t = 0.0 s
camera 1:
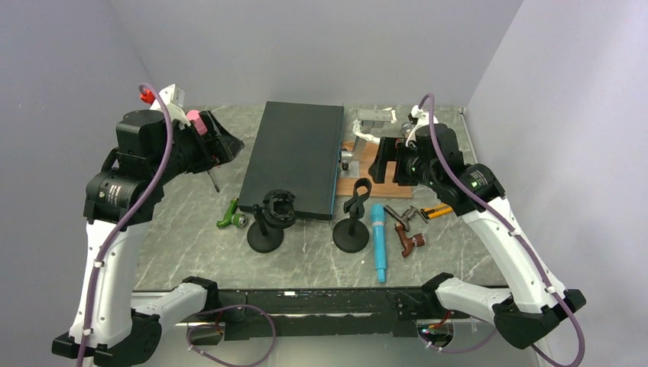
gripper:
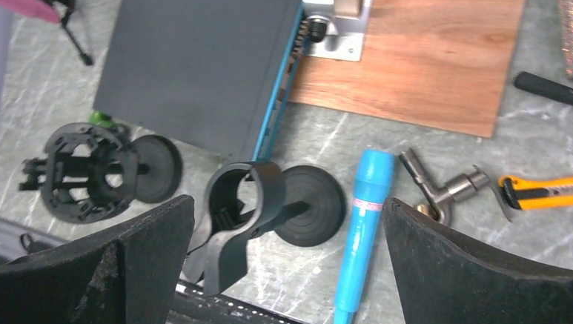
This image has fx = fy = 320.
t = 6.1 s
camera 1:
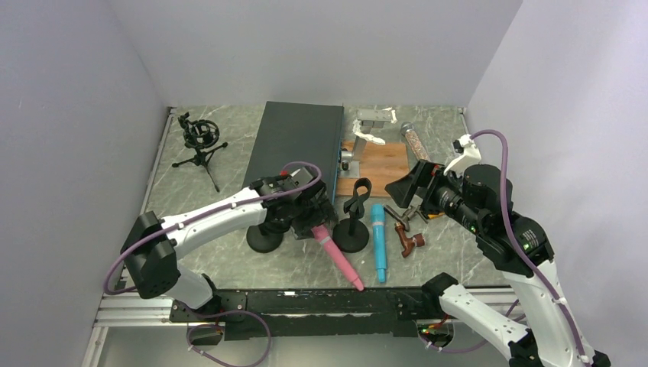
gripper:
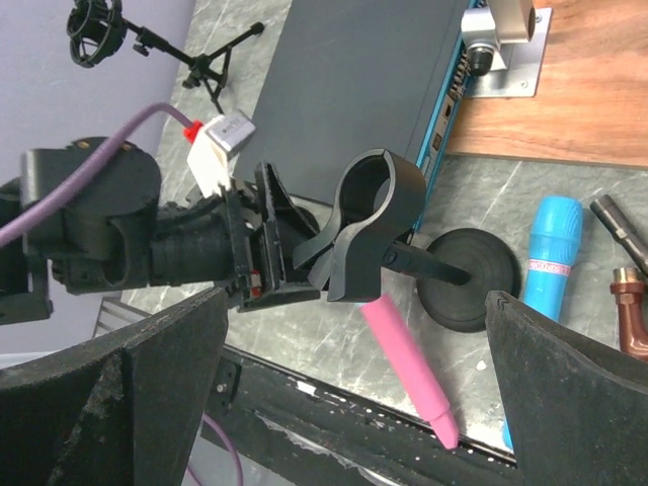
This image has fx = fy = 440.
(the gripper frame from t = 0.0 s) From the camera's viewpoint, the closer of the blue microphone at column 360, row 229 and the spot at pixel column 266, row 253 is the blue microphone at column 360, row 229.
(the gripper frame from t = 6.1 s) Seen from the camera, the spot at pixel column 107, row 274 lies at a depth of 12.0 inches.
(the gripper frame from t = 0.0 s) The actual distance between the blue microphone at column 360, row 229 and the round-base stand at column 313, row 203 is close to 2.8 inches.
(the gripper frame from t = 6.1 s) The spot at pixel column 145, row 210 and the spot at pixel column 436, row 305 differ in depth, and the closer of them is the spot at pixel column 145, row 210.
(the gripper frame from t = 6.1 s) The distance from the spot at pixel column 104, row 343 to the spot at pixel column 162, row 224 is 8.6 inches.
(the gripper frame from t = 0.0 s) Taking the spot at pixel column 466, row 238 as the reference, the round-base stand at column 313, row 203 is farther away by 12.9 inches.
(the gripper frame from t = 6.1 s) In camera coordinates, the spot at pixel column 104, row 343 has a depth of 3.9 inches.
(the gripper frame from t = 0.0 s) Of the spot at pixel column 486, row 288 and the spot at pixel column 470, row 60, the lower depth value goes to the spot at pixel column 486, row 288.
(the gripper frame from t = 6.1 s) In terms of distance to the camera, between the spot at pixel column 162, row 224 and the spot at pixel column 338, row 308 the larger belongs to the spot at pixel column 338, row 308.
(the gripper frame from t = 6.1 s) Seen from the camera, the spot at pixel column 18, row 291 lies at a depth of 11.0 inches.
